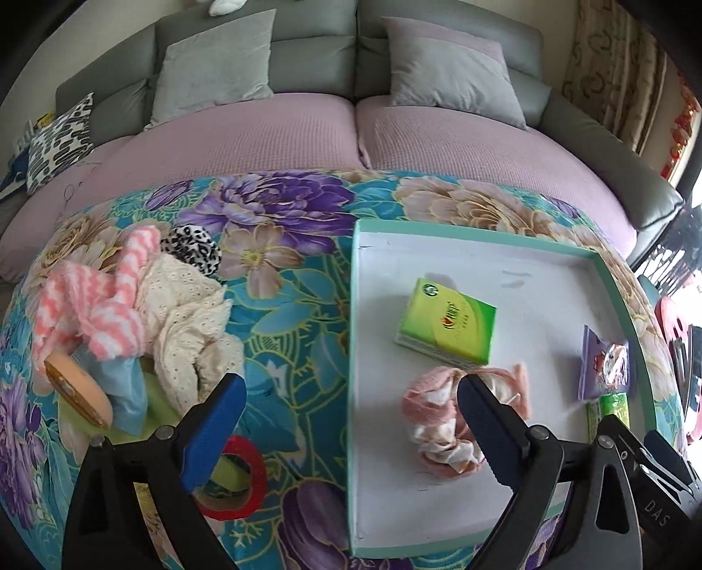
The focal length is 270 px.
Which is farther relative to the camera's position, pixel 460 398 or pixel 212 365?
pixel 212 365

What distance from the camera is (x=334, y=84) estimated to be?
0.646m

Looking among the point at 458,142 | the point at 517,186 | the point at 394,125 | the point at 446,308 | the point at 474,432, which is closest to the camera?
the point at 474,432

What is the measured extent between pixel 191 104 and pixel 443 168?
687 millimetres

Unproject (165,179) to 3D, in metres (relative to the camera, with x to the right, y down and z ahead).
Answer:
(-0.298, -0.198, 0.326)

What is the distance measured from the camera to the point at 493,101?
1.648 ft

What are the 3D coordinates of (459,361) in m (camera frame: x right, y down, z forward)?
(0.073, 0.039, 0.167)

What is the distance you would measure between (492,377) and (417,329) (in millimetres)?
58

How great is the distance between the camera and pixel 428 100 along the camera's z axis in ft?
1.717

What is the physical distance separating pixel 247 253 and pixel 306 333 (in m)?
0.101

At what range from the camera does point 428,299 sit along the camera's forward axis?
0.584 feet

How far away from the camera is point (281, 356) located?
7.07 inches

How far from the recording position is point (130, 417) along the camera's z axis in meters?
0.099

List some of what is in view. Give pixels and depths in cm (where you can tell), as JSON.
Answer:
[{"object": "green tissue pack", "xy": [448, 329], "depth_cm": 16.5}, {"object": "shallow teal-rimmed white tray", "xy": [483, 228]}, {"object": "leopard scrunchie", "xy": [193, 250], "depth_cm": 18.6}, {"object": "red tape roll", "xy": [237, 478], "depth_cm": 12.8}, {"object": "cream lace cloth", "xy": [189, 320]}, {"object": "purple wipes pack", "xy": [603, 366]}]

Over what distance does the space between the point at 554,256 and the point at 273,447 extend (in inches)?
12.38

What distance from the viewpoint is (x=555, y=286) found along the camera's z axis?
0.721 ft

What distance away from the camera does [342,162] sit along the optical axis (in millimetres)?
380

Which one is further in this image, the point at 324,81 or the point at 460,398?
the point at 324,81
